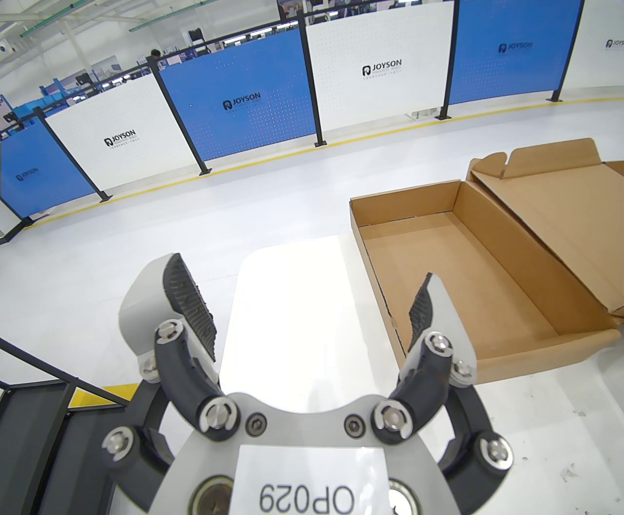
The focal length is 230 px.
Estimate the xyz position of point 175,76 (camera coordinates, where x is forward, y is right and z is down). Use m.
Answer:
(1.933, -1.096, -1.614)

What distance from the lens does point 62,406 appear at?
0.685 metres

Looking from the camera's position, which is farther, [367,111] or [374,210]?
[367,111]

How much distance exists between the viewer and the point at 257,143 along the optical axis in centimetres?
242.5

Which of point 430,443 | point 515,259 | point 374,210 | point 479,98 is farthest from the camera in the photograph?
point 479,98

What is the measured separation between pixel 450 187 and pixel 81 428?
1322mm

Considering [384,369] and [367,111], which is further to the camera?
[367,111]

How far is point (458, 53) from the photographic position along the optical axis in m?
1.998

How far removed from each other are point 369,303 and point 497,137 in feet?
8.377

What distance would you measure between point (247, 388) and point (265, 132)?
8.391 ft

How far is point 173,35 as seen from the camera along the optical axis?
8.468 ft

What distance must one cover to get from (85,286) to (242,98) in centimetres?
205.5

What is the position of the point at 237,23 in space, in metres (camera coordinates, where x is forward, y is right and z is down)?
(2.518, -0.736, -2.755)

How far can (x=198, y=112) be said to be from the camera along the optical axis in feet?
7.057

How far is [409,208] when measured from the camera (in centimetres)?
43.7

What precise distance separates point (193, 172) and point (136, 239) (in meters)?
1.012

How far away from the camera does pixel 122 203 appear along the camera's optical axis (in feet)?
8.028

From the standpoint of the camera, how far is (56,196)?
249.7 cm

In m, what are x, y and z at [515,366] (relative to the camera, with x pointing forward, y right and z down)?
(0.217, 0.214, 0.104)

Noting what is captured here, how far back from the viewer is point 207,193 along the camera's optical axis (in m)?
2.203

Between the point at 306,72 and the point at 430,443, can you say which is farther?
the point at 306,72

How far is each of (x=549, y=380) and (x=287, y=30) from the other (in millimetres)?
2616

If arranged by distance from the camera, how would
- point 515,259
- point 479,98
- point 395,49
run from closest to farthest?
point 515,259
point 395,49
point 479,98
